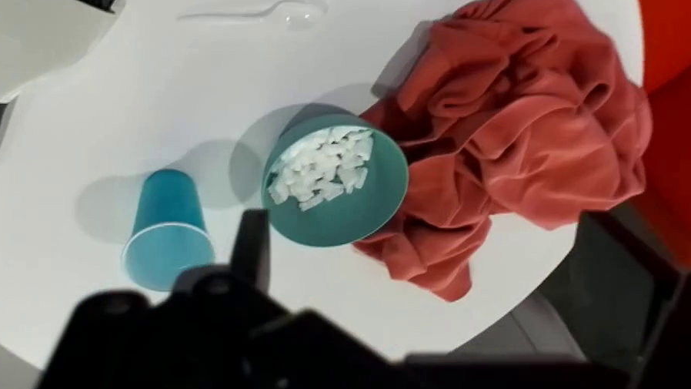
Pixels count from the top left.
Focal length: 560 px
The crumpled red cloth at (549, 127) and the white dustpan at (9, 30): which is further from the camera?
crumpled red cloth

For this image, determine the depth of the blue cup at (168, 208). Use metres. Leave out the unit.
0.562

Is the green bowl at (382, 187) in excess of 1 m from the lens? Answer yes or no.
No.

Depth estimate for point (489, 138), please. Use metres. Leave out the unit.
0.628

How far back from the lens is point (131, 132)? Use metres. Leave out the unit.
0.593

